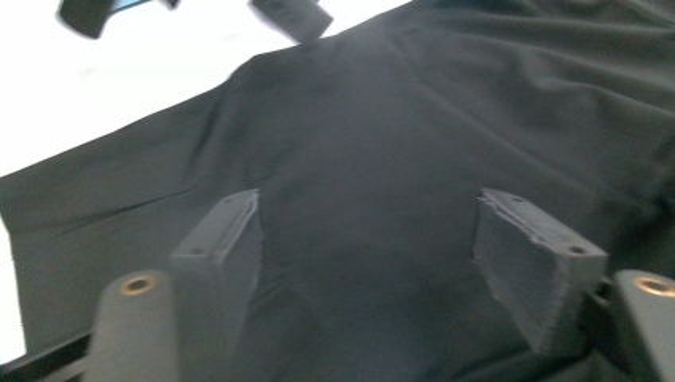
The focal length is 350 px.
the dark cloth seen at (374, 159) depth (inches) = 6.5
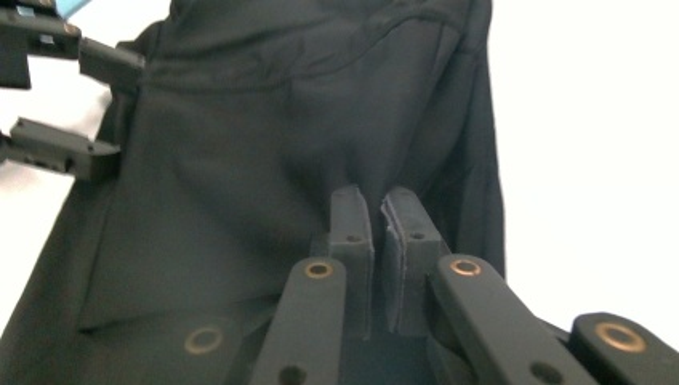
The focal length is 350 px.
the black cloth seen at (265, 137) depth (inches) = 6.7
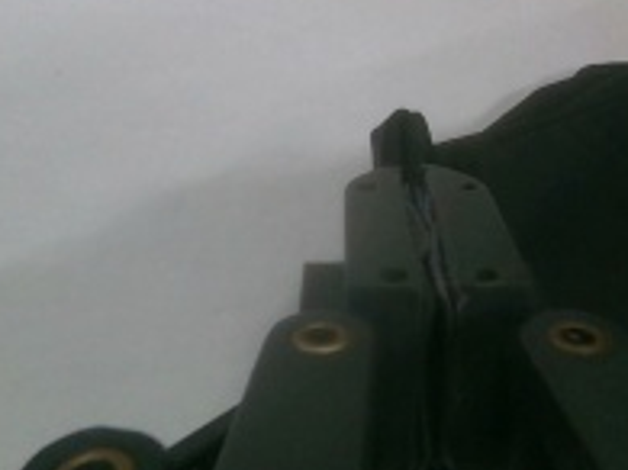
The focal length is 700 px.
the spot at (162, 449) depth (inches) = 2.5
